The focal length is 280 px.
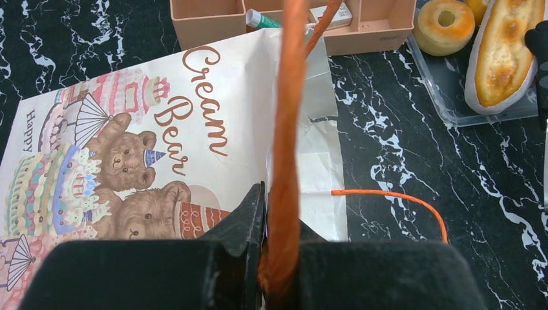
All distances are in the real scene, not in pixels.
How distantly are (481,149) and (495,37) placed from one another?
146 millimetres

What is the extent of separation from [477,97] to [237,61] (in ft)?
1.102

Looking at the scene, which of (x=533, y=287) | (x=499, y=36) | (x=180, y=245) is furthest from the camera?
(x=499, y=36)

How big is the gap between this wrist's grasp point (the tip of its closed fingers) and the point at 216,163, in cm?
5.0

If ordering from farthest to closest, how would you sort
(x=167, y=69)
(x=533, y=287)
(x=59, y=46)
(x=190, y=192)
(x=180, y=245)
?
(x=59, y=46) → (x=533, y=287) → (x=167, y=69) → (x=190, y=192) → (x=180, y=245)

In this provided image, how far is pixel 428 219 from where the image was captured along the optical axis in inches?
13.34

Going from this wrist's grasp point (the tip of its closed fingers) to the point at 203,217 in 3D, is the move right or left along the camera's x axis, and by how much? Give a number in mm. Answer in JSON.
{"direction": "left", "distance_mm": 39}

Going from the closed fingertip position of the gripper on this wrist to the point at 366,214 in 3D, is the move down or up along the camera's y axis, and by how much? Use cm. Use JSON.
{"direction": "down", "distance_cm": 5.0}

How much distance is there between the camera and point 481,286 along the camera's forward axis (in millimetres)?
314

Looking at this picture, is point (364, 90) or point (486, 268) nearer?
point (486, 268)

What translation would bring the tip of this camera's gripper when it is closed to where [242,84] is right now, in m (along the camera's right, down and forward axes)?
(-0.016, -0.069, 0.040)

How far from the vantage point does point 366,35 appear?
389mm

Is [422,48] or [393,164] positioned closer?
[393,164]

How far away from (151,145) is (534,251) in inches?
17.43

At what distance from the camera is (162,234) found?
17.7cm

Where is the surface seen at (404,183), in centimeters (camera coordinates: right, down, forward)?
(17.3, 3.3, 35.3)

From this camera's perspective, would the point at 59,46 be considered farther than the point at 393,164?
Yes

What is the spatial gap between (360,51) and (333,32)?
0.183 ft

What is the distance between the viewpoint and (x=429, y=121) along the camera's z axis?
38.9cm

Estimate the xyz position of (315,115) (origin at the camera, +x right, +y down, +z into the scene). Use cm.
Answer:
(4.4, -4.0, 26.7)

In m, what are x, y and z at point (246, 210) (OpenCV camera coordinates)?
(-0.008, 0.020, 0.106)

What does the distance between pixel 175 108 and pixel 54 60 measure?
31.0 cm

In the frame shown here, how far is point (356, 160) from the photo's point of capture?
0.360 m

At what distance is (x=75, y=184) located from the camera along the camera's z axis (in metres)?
0.203

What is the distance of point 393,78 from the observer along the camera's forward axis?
0.411m

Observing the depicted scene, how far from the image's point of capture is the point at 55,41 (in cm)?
39.2

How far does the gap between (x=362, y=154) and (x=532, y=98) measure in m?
0.291
